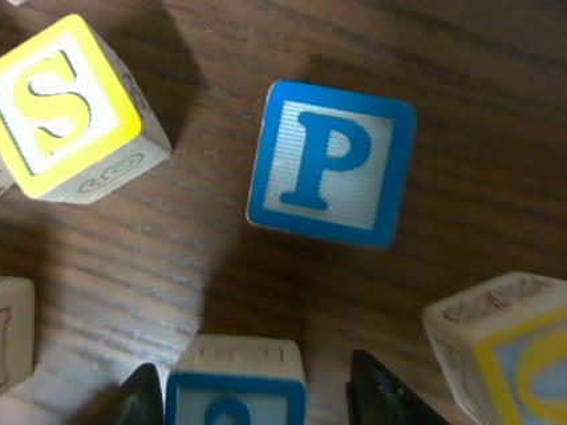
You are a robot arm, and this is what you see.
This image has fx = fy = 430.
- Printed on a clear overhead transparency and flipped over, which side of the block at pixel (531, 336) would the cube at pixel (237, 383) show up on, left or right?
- Right
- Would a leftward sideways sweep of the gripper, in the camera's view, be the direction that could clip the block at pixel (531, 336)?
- No
